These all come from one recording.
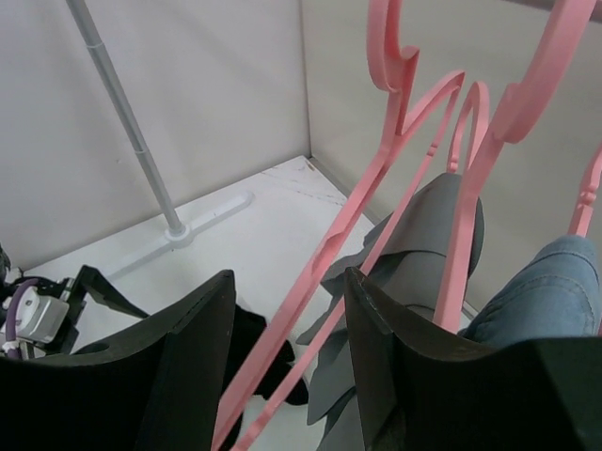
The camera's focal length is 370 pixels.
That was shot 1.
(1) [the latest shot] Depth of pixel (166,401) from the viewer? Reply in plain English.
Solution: Maybe 74 mm.
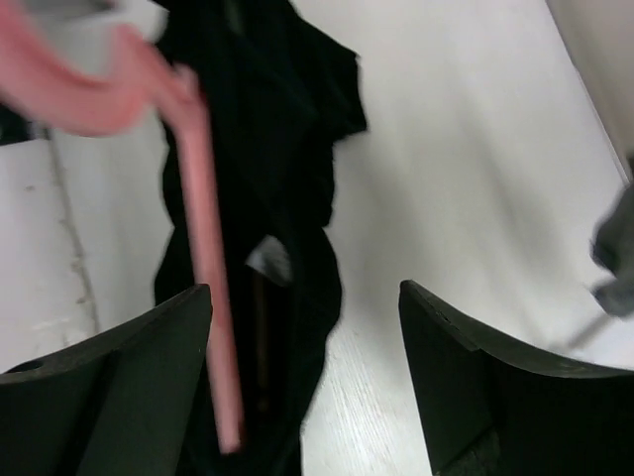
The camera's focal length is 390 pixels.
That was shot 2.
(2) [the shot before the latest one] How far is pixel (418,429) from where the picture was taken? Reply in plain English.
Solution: 60 mm, roughly.
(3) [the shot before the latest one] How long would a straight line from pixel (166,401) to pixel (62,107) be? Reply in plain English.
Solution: Looks like 729 mm.
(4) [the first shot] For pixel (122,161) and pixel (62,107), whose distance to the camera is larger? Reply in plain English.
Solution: Probably pixel (122,161).
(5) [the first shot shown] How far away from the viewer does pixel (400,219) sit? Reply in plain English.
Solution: 306 mm from the camera.
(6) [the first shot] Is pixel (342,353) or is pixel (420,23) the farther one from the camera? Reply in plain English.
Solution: Looks like pixel (420,23).
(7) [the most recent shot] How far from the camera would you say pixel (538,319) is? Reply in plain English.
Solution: It's 478 mm away.
